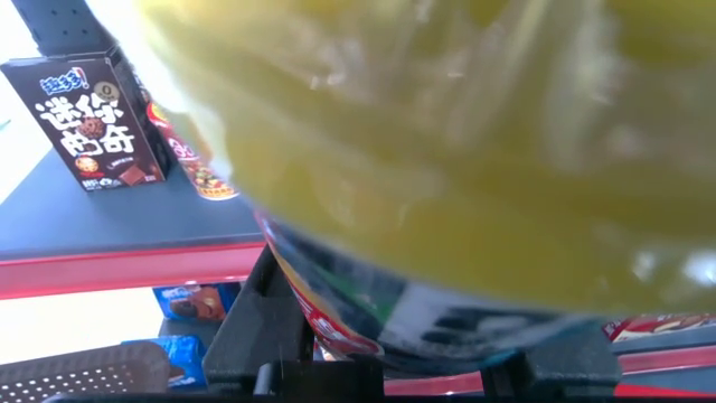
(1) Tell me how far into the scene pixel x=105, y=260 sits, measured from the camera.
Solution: about 0.358 m
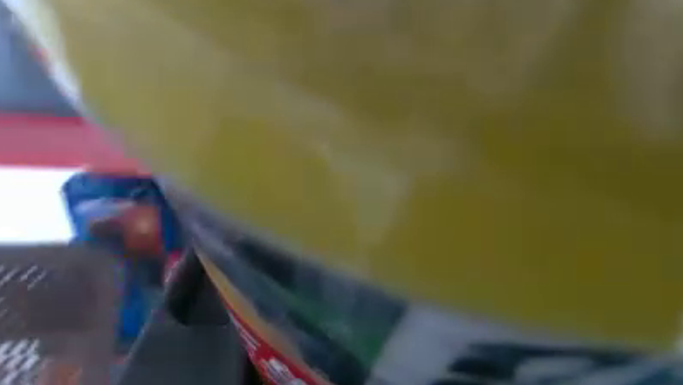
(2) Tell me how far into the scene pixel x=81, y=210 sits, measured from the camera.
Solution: about 0.798 m
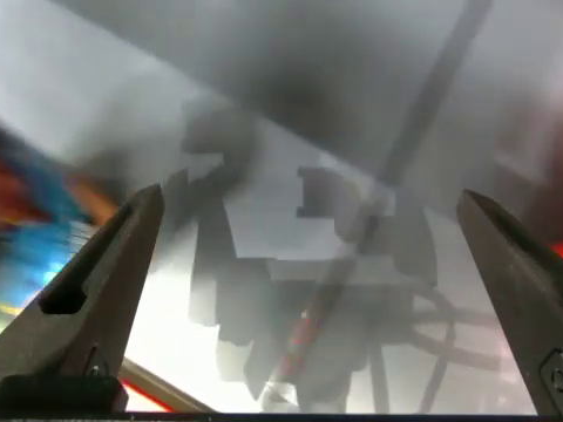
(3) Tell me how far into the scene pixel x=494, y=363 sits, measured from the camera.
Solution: about 0.183 m
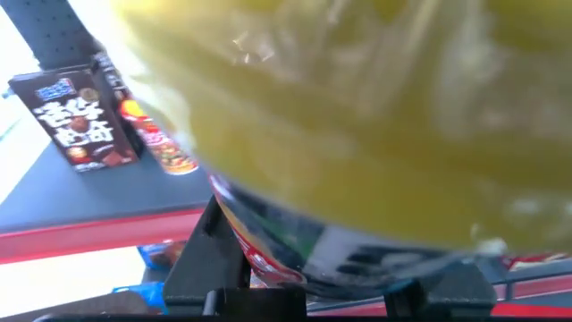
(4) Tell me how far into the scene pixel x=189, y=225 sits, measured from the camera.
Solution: about 0.374 m
